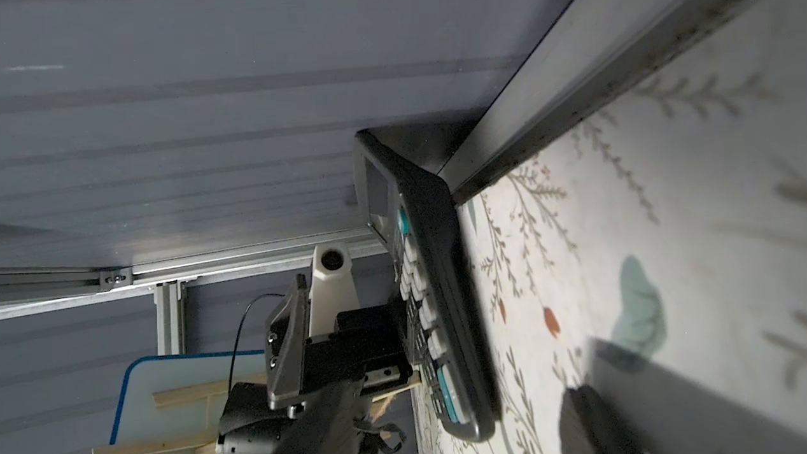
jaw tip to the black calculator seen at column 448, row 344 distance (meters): 0.076
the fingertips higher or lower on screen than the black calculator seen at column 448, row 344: lower
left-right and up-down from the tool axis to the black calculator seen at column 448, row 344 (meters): left by 0.006, then down by 0.047
